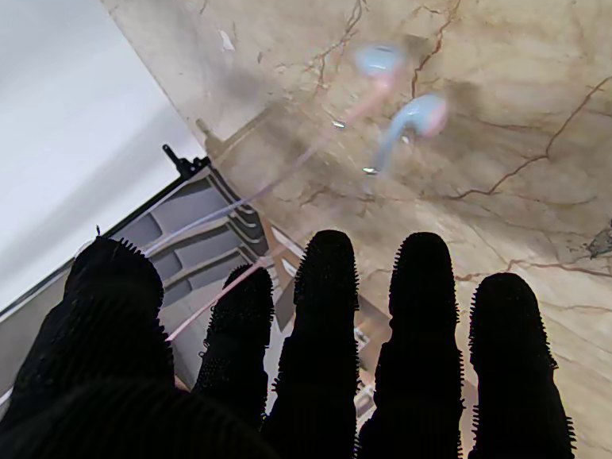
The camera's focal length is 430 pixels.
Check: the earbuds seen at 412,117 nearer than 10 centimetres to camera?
no

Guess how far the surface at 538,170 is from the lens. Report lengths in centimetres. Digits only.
18.3

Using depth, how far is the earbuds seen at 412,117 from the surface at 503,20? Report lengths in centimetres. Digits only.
8.3

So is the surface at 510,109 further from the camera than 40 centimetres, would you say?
no

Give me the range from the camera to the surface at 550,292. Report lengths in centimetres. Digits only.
23.8

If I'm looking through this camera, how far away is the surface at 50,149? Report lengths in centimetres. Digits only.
142.6

